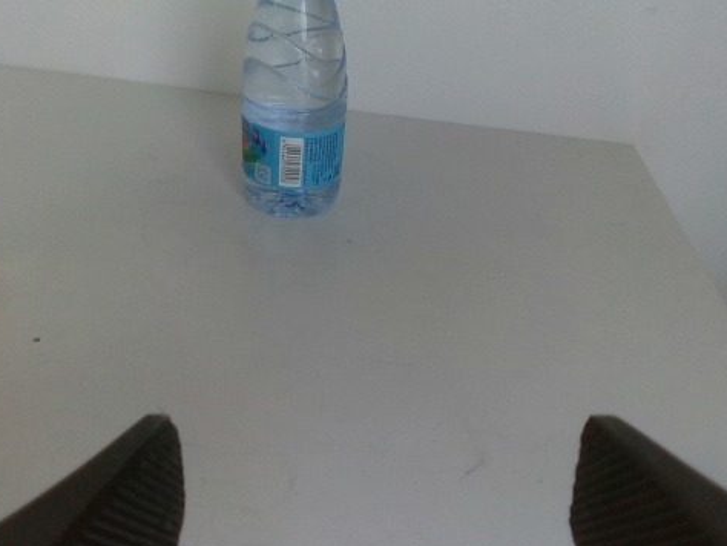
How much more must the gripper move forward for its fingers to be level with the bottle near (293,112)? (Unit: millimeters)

about 308 millimeters

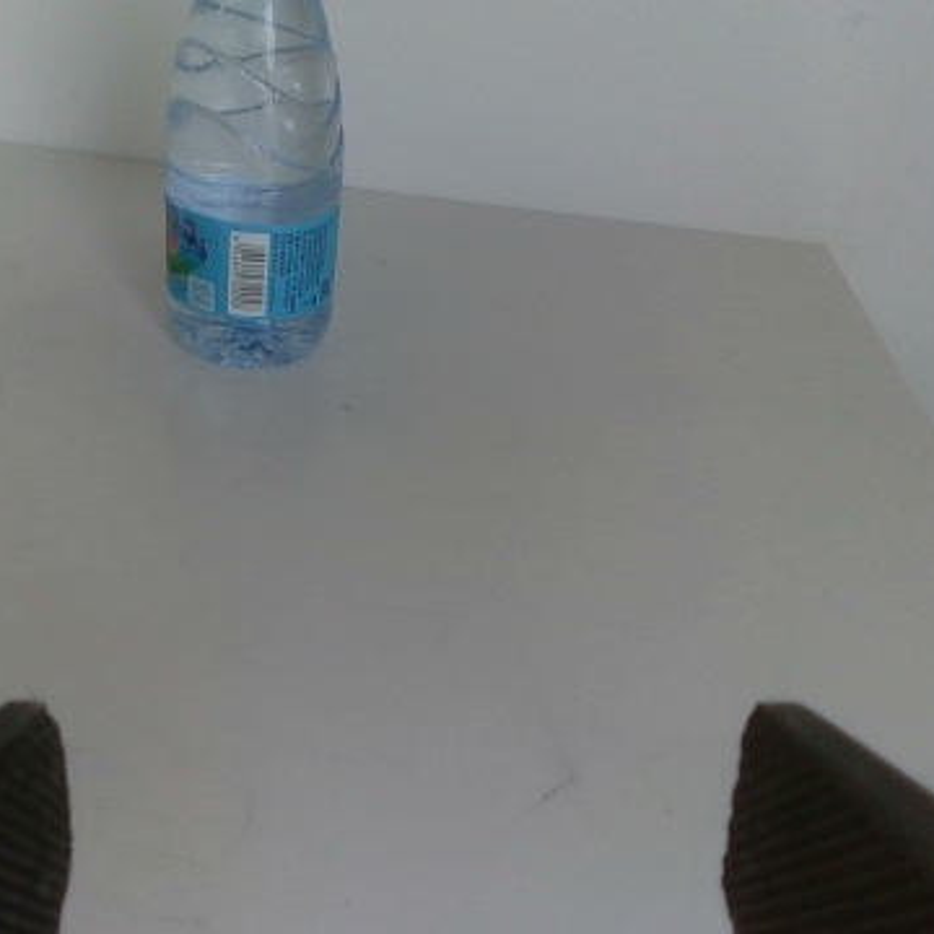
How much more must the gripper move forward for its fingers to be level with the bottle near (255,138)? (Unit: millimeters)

about 310 millimeters

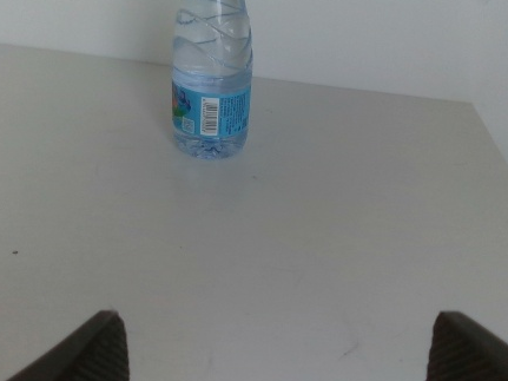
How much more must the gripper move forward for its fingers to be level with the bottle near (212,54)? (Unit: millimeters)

about 312 millimeters

